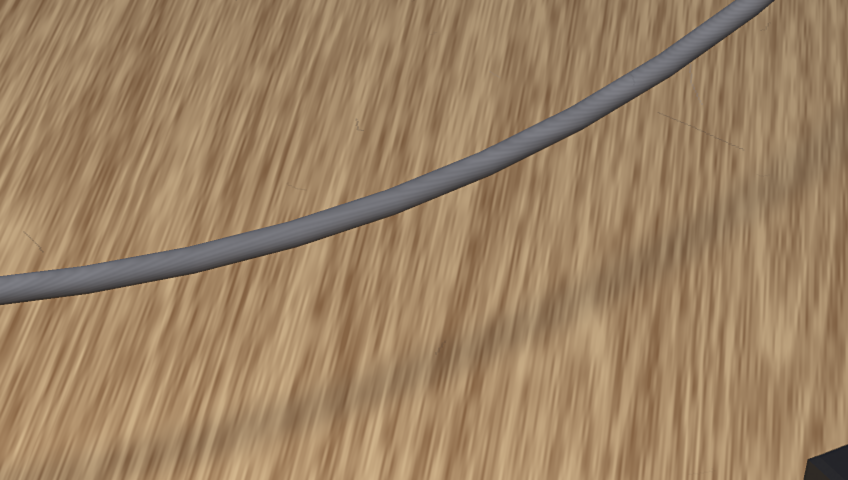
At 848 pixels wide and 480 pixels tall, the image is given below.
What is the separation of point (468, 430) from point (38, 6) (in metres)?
0.277

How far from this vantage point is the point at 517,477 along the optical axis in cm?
76.0

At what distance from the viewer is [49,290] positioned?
0.503 meters

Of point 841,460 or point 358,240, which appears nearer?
point 841,460

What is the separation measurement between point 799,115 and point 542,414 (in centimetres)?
20.5

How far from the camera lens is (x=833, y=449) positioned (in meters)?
0.760

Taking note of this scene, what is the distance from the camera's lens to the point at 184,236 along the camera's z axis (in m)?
0.846

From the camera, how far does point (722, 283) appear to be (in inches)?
33.36

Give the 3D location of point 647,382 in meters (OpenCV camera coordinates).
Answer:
(0.069, 0.044, 0.802)

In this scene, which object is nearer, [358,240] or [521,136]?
[521,136]

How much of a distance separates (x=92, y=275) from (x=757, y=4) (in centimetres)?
16.2

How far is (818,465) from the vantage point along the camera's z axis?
0.754m

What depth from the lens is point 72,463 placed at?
0.750 meters

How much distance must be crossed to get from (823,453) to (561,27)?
26.6 centimetres

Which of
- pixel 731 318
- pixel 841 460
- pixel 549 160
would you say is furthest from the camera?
pixel 549 160

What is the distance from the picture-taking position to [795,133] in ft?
3.036

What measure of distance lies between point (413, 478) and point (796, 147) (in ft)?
0.765

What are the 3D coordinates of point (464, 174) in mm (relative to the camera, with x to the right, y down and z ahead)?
(9, -14, 549)

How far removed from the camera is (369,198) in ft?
1.775

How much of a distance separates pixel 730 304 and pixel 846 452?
94 mm

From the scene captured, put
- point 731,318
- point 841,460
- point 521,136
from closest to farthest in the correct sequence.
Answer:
point 521,136 < point 841,460 < point 731,318

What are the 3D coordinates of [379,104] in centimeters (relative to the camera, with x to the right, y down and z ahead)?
(-1.6, -4.8, 92.0)
